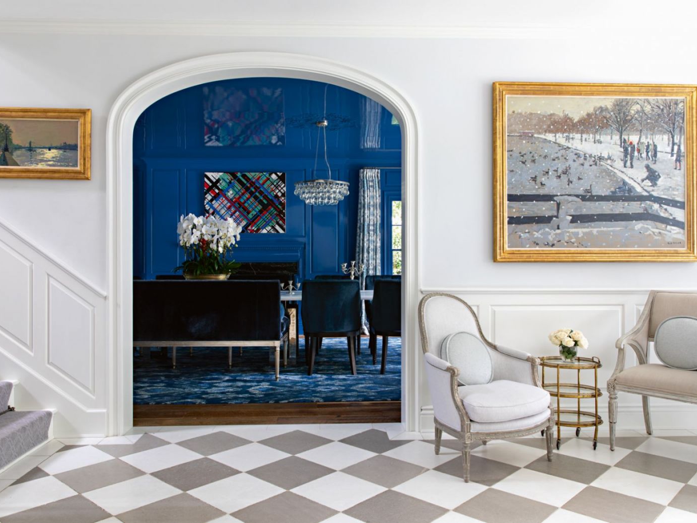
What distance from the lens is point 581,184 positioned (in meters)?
3.64

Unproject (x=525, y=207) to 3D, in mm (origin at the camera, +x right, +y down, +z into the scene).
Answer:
(1145, -349, 3635)

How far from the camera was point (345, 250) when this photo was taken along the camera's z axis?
823 cm

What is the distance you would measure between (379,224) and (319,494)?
5869 millimetres

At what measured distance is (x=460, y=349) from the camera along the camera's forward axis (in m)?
3.27

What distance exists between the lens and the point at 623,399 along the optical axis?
3.69m

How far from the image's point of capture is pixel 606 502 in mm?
2547

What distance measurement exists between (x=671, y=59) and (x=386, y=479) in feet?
10.5

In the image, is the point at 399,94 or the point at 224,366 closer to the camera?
the point at 399,94

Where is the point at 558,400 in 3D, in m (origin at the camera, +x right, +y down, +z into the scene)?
(1.24, 0.82, 3.31)

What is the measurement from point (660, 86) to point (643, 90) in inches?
4.6

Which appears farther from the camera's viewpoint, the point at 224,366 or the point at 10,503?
the point at 224,366

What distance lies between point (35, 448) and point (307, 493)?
5.67 ft

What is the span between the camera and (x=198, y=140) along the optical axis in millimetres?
6857

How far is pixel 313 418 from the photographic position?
3.90 metres

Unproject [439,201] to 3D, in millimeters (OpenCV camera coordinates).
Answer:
(592, -392, 3650)

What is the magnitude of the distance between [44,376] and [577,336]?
3233mm

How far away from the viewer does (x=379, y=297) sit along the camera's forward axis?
17.6 ft

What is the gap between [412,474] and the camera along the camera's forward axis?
291cm

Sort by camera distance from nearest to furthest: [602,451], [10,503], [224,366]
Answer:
[10,503] < [602,451] < [224,366]

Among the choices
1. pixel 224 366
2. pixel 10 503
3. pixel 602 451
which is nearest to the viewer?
pixel 10 503

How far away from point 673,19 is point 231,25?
2.78 m
